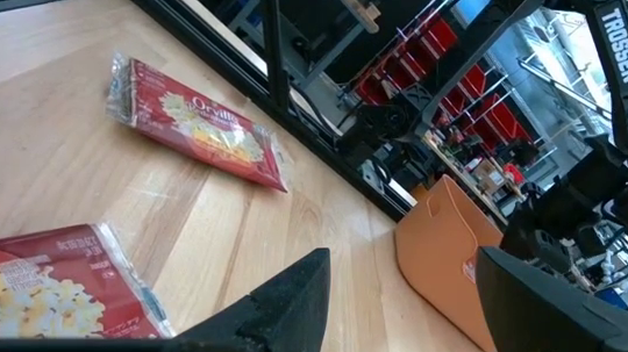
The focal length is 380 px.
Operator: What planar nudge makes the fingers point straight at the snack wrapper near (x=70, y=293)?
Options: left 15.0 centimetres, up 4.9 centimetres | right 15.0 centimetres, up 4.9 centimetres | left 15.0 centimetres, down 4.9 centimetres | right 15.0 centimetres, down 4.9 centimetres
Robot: left 15.0 centimetres, down 4.9 centimetres
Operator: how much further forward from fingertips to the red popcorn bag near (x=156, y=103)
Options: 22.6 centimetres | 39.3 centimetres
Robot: 22.6 centimetres
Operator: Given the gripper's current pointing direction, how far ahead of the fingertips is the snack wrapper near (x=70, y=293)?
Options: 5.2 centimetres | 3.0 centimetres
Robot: 5.2 centimetres
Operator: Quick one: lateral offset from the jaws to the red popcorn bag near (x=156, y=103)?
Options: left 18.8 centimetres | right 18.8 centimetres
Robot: left 18.8 centimetres
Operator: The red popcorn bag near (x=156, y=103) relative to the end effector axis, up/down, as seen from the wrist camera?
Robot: Up 1.9 centimetres
